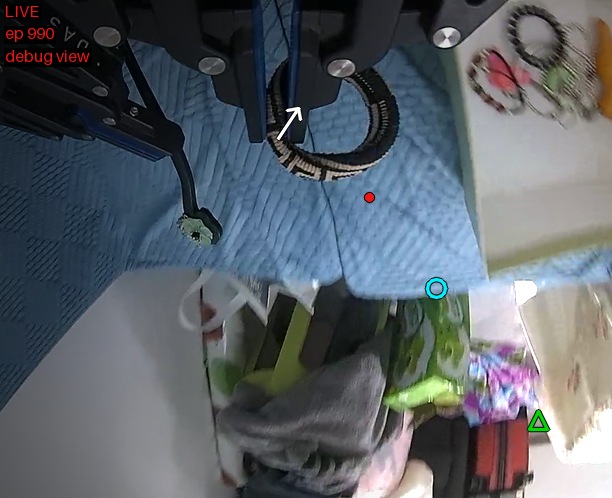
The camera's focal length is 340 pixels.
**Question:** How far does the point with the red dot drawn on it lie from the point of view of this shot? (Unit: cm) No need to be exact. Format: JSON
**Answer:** {"estimate_cm": 33}

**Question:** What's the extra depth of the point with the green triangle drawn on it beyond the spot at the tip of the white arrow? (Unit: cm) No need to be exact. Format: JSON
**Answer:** {"estimate_cm": 127}

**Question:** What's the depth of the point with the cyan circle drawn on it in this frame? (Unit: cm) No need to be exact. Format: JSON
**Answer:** {"estimate_cm": 38}

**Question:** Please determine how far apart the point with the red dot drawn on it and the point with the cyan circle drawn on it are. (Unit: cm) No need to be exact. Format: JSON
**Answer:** {"estimate_cm": 15}

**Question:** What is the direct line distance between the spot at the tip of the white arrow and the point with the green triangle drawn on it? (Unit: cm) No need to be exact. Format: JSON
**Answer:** {"estimate_cm": 207}

